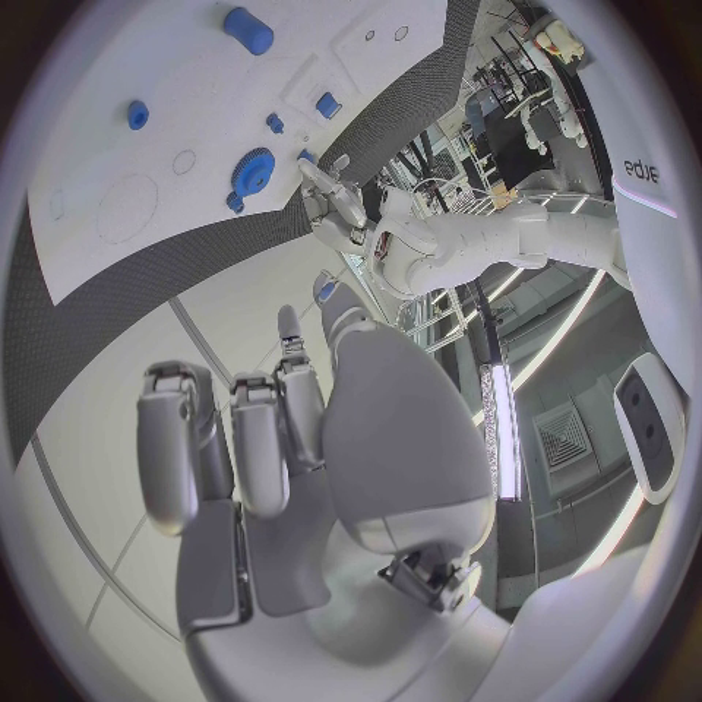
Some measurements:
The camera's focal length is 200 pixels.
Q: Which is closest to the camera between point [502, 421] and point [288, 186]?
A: Point [288, 186]
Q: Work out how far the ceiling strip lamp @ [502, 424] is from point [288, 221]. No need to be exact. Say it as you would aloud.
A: Eighty centimetres
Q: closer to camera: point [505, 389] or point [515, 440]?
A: Point [515, 440]
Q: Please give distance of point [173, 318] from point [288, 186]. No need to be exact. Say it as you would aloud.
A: Sixty-five centimetres
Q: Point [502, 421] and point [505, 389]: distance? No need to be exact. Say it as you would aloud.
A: Nine centimetres
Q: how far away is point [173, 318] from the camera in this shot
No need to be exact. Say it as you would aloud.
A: Sixty centimetres
